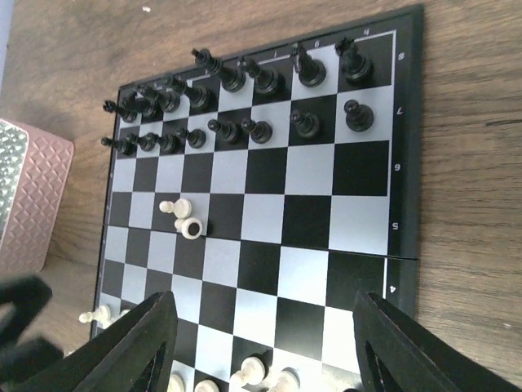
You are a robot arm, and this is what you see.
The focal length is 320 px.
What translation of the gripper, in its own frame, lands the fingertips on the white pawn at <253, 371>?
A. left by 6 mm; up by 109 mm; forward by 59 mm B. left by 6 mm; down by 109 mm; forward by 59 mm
B
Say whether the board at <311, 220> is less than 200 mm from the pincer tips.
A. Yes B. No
A
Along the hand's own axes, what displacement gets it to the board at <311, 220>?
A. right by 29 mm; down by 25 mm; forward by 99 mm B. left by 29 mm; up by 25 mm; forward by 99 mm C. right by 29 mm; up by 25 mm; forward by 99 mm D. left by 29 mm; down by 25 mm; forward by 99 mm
A
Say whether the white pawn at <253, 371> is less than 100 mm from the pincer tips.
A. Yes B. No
B
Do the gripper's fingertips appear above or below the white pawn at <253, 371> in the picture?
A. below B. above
B
